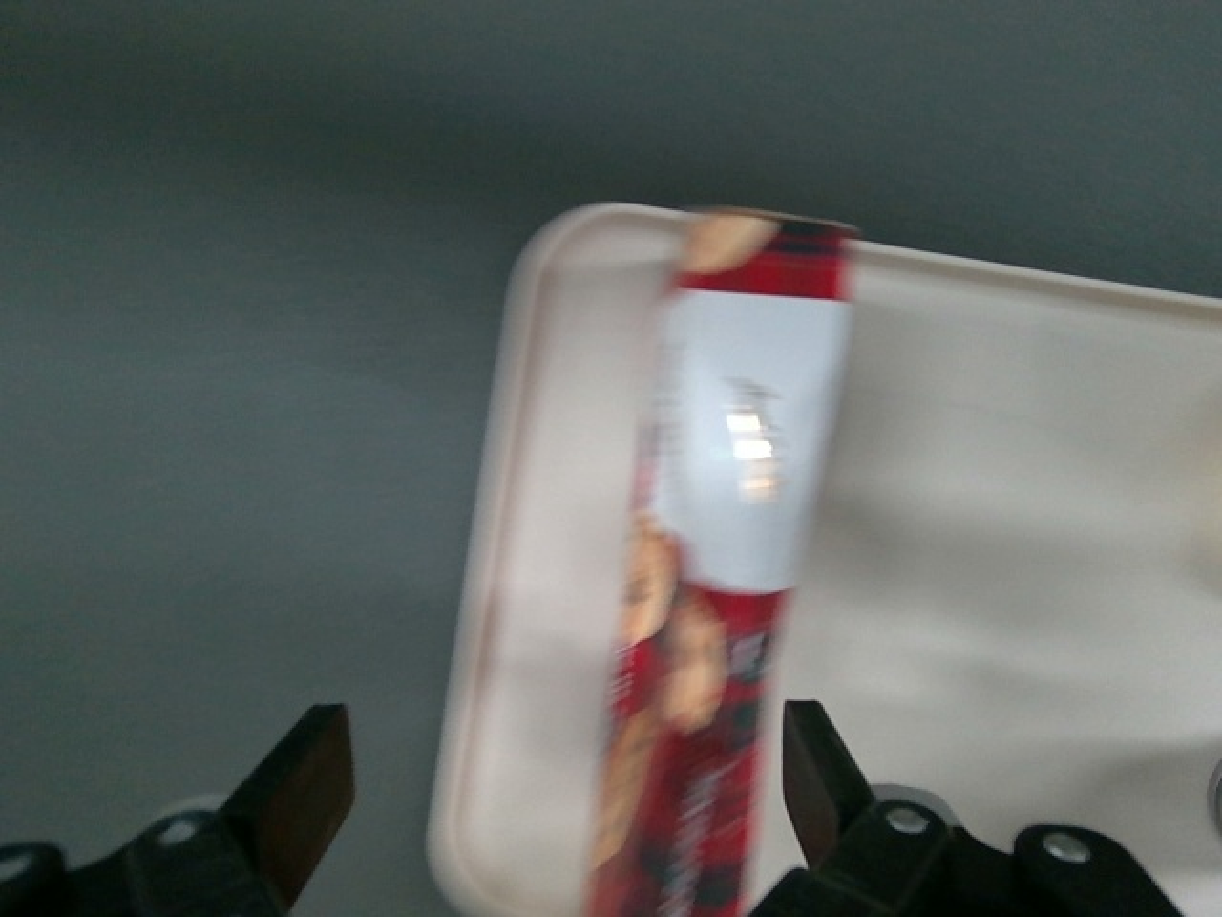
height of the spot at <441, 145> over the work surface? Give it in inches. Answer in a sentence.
It's 0.0 inches up.
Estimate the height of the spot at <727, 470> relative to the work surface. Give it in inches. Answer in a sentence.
Its height is 3.3 inches.
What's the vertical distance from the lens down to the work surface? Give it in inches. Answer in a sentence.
It's 10.6 inches up.
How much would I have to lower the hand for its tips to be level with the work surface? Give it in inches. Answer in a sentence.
I'd estimate 4.4 inches.
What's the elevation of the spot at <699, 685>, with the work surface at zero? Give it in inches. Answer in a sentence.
It's 3.4 inches up.
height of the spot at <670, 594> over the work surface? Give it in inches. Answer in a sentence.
It's 2.8 inches up.
